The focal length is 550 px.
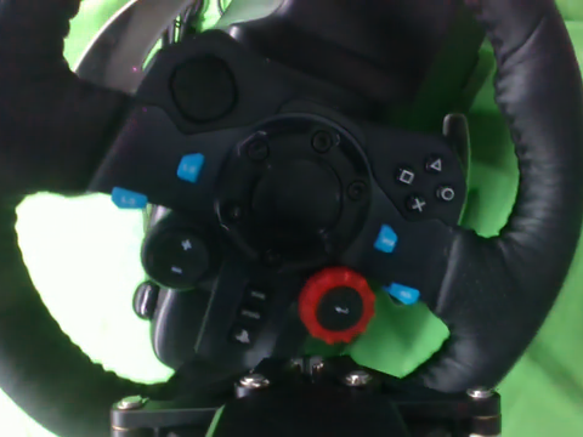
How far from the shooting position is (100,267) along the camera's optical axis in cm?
53.5

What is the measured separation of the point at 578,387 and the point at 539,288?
4.09 inches

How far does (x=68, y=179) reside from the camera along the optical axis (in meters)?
0.212

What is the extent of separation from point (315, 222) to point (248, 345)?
0.064 meters

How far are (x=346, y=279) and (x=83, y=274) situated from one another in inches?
14.92

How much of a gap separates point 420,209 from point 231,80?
101mm

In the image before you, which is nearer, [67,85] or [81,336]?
[67,85]

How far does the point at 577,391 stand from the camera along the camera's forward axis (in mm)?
311

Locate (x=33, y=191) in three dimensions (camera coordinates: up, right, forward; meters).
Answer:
(0.010, -0.096, 0.210)

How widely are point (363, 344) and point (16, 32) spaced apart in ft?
0.930

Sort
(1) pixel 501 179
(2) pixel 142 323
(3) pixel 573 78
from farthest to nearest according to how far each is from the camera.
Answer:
(2) pixel 142 323, (1) pixel 501 179, (3) pixel 573 78

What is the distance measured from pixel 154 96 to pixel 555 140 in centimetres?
17.0

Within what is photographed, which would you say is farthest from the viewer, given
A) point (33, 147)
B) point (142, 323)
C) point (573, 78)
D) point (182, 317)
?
point (142, 323)

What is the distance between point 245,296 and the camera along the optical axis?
0.810 ft

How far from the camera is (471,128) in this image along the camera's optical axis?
0.356 m

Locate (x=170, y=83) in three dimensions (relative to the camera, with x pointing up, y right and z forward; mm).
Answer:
(53, -47, 216)

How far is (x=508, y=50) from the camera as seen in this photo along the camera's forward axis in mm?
229

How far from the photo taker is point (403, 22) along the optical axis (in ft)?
0.930

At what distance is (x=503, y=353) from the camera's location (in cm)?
25.5

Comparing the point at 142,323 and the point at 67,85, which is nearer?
the point at 67,85

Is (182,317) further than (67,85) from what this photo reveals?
Yes

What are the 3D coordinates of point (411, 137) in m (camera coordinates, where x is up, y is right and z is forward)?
(0.037, 0.054, 0.246)

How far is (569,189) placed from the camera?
0.240 meters
